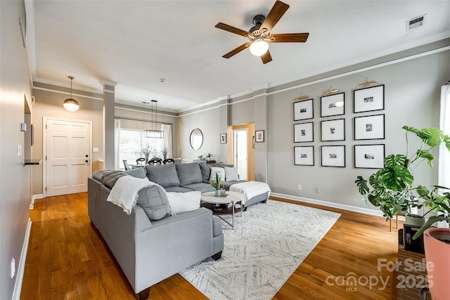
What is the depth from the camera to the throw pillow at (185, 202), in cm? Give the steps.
Opposite edges: (166, 195), (201, 194)
Actual size across the line of sight: about 35.5 cm
Size in the image = sqrt((201 - 166)^2 + (195 - 194)^2) = 35 px
Focal length: about 190 px
Distance = focal length * actual size / size in the image = 190 * 35.5 / 35 = 192.7 cm
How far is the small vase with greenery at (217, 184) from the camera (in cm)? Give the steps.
Opposite edges: (216, 172), (219, 196)
Actual size across the line of sight: about 38.4 cm
Size in the image = sqrt((219 - 216)^2 + (196 - 172)^2) = 24 px
Distance = focal length * actual size / size in the image = 190 * 38.4 / 24 = 304.0 cm
